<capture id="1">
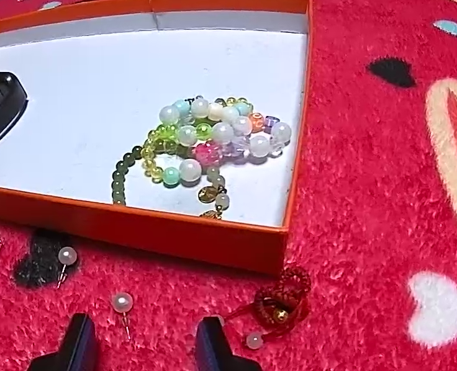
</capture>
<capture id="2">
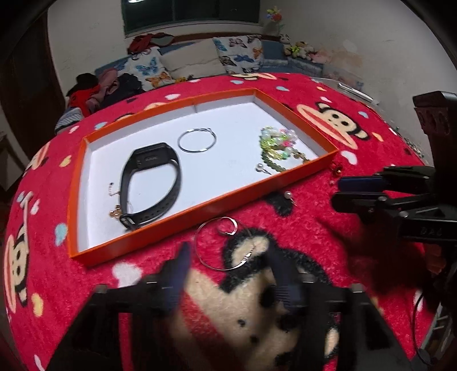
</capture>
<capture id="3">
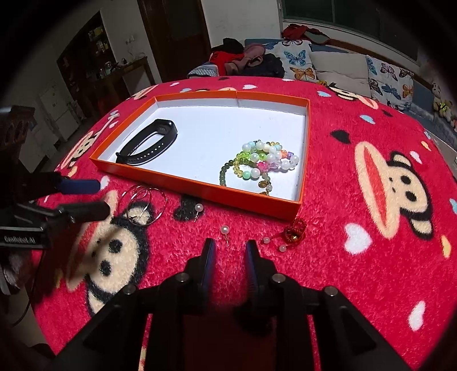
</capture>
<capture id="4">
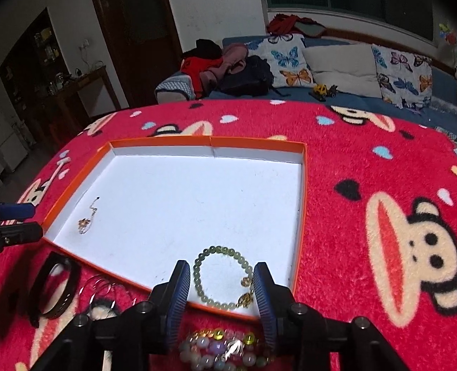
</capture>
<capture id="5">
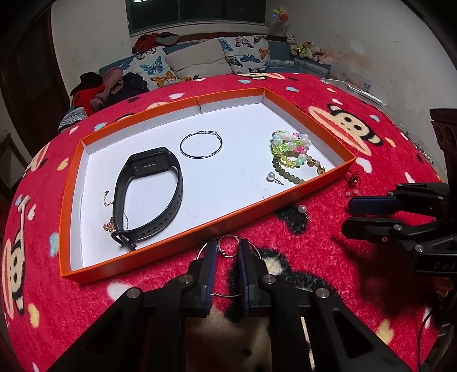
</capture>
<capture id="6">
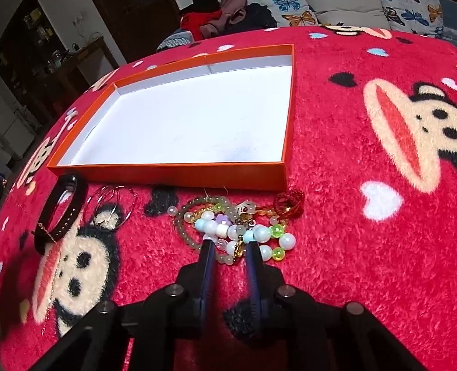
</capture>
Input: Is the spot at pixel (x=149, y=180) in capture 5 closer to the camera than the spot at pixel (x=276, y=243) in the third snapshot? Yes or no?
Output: No.
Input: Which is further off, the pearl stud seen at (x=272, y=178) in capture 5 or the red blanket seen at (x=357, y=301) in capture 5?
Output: pearl stud
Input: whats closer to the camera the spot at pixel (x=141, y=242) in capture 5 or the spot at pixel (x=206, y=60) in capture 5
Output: spot at pixel (x=141, y=242) in capture 5
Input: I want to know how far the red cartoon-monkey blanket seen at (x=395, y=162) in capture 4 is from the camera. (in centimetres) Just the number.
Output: 23.6
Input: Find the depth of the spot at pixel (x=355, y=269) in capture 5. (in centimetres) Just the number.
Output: 11.5
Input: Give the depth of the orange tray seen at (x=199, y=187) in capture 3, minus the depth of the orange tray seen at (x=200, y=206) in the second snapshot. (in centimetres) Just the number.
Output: 2.2
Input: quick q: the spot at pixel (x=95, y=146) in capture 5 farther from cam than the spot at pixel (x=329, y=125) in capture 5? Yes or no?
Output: No.
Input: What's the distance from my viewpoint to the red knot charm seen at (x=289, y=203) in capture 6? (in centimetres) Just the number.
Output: 13.6
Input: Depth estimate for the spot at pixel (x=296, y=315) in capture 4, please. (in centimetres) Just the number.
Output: 6.7
